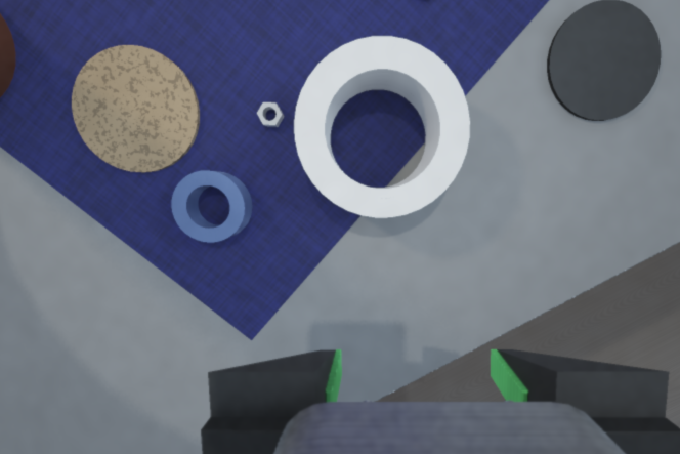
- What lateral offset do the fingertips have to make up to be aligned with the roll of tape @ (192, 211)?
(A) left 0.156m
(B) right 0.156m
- A
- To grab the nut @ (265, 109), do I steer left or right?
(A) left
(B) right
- A
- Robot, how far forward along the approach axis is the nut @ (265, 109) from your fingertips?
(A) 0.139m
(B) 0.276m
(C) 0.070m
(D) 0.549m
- A
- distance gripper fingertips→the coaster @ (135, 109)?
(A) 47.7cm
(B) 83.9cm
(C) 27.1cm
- C
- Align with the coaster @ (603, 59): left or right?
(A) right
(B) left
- A
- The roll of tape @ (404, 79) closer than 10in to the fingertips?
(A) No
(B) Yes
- B
